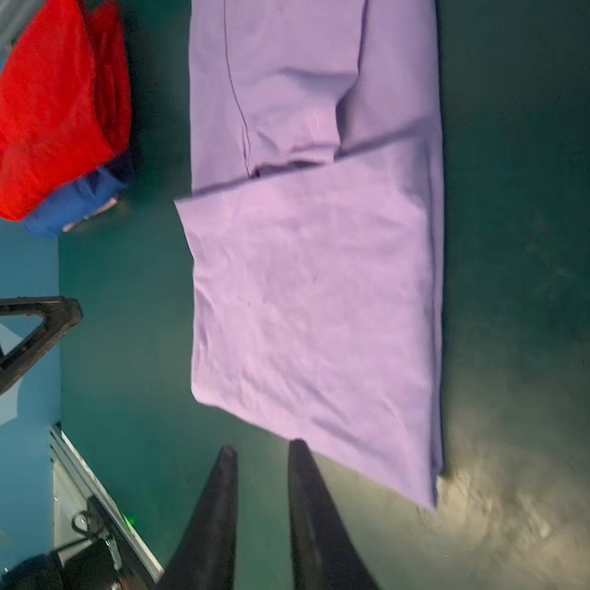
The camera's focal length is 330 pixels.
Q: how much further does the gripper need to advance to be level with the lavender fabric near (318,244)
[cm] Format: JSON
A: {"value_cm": 14.3}
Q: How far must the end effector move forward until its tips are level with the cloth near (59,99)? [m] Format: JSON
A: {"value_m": 0.356}
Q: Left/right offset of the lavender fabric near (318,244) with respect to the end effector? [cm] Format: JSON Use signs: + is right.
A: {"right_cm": 4.4}
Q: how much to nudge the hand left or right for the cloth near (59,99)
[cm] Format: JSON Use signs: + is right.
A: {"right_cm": -21.7}
